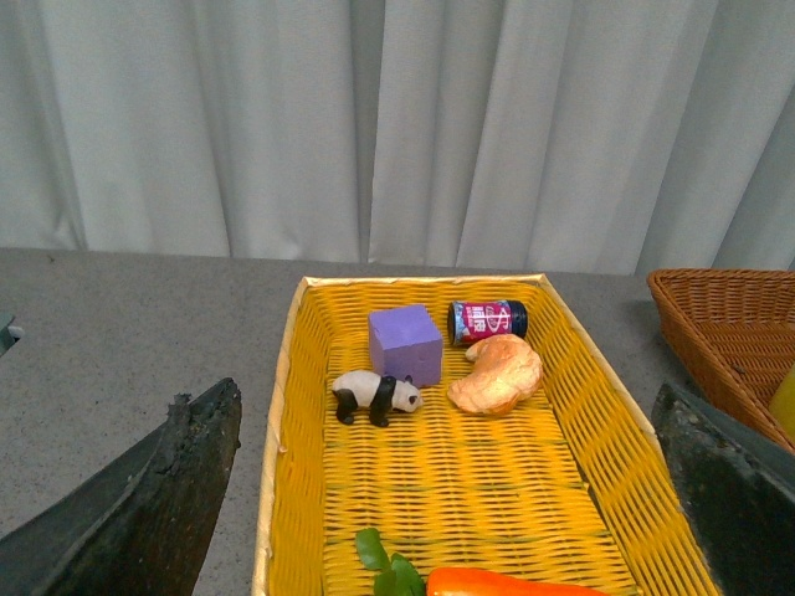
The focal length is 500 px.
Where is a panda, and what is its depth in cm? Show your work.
Position in the image: (357, 390)
Opposite edges: (336, 395), (422, 402)
Size in pixels = √((422 − 336)² + (402 − 395)²) = 86 px
Real size ≈ 7.5 cm
Depth = focal length × real size ÷ size in pixels = 500 × 7.5 ÷ 86 = 43.6 cm
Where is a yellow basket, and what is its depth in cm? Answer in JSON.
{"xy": [553, 491], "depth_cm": 39.8}
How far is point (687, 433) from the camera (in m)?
0.088
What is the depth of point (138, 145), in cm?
60.9
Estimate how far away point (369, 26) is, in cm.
55.5
